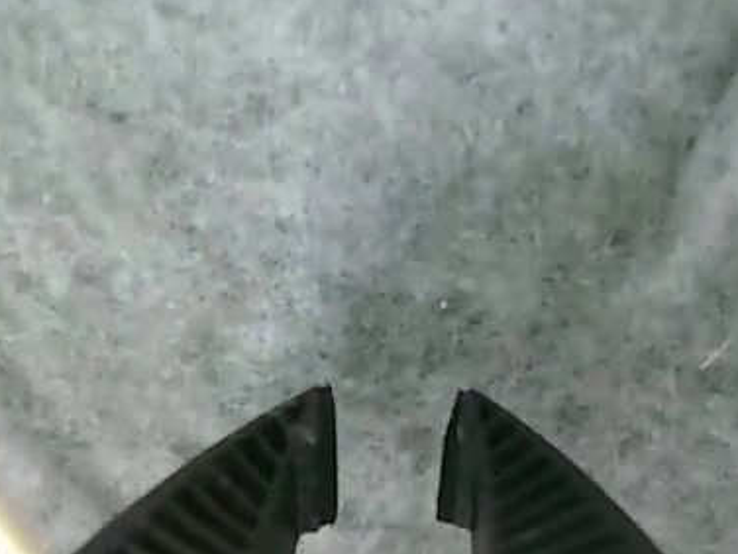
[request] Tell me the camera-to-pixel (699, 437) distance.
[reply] 13 cm
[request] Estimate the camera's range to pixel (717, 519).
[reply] 13 cm
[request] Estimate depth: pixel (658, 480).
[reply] 13 cm
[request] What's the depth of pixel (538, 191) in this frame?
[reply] 13 cm
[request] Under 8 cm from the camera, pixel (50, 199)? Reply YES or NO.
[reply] NO
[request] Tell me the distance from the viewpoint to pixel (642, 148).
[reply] 12 cm
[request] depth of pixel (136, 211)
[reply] 13 cm
